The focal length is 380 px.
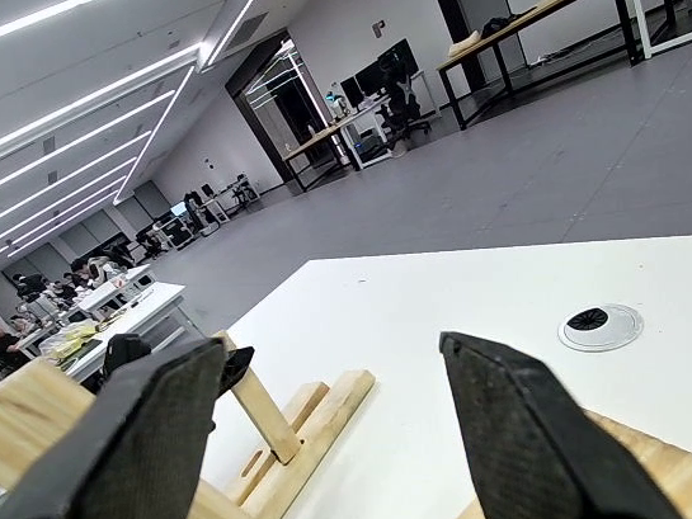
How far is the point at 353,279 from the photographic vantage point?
2.231ft

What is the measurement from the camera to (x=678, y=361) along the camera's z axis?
259mm

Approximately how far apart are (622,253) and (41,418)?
1.498ft

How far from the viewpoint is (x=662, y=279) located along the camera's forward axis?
0.33 m

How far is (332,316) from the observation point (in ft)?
1.99

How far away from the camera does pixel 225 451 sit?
450 millimetres

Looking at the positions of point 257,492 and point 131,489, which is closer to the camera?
point 131,489

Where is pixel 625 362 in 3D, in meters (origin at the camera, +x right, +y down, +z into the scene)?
(0.206, 0.076, 0.279)

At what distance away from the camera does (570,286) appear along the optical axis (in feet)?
1.24

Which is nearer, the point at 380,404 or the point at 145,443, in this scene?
the point at 145,443

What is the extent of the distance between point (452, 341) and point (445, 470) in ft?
0.78

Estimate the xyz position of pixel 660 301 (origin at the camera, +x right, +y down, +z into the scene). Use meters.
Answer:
(0.251, 0.034, 0.307)

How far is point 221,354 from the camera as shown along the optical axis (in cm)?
9.4

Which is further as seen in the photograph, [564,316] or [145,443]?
[564,316]

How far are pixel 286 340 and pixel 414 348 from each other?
0.870ft

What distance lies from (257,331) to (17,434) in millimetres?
585

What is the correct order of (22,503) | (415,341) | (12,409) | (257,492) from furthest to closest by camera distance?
(415,341), (257,492), (12,409), (22,503)

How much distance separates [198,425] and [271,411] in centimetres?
28.9

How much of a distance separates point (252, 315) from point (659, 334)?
68.9cm

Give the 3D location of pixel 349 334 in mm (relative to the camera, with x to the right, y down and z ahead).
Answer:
(5, 106, 531)

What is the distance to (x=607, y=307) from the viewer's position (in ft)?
1.09

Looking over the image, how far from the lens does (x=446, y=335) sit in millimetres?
96

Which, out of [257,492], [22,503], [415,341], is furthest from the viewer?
[415,341]
